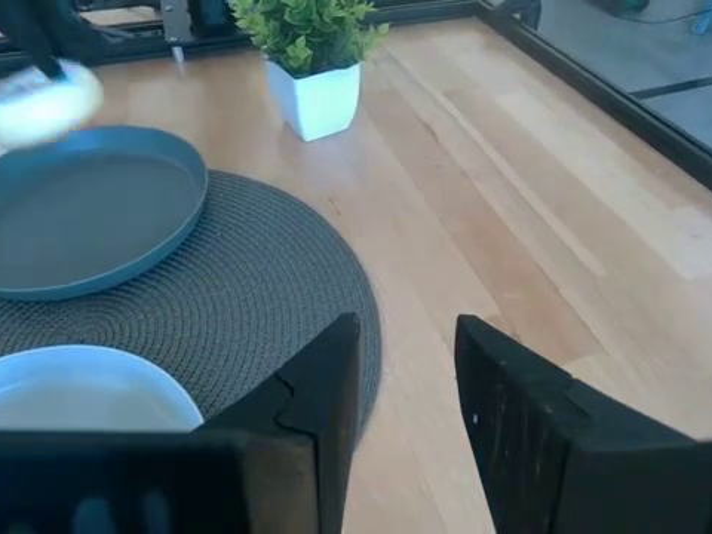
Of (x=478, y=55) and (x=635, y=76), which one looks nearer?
(x=478, y=55)

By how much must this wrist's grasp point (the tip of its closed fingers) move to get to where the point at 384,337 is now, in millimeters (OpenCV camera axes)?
(6, 26, 202)

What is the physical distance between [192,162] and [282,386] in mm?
389

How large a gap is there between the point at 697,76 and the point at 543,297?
119.65 inches

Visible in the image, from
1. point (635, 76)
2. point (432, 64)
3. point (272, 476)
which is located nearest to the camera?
point (272, 476)

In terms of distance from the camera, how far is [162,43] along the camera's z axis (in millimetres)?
599

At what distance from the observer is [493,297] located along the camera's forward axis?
33.5 centimetres

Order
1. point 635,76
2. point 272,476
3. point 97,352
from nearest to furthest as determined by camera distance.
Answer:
point 272,476 < point 97,352 < point 635,76

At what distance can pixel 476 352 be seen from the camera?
3.46 inches

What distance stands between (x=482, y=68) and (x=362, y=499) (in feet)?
1.697

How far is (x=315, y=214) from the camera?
0.392m

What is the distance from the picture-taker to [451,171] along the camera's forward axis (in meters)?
0.438

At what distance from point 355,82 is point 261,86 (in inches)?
6.18

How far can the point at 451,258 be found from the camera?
1.184 feet

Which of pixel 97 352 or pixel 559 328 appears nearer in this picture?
pixel 97 352

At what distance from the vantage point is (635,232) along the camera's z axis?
38.2cm

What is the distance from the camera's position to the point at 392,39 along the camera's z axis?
0.642 meters

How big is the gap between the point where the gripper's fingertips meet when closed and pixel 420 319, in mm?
215

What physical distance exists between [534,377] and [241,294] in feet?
0.921

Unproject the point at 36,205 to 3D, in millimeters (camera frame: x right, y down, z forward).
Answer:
(-264, -51, 401)

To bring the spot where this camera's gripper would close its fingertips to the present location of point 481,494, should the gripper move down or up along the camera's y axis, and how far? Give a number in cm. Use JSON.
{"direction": "down", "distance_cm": 9.8}

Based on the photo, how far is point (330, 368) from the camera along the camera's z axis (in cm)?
7.9

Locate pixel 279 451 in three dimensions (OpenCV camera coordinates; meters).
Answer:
(-0.007, 0.017, 0.046)

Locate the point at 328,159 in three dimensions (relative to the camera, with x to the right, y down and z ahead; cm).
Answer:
(-2.5, -10.0, 44.8)

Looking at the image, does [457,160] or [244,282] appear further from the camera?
[457,160]

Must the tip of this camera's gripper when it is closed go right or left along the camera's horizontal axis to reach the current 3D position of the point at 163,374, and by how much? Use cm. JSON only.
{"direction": "left", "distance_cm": 11.7}

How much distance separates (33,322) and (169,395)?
12.8cm
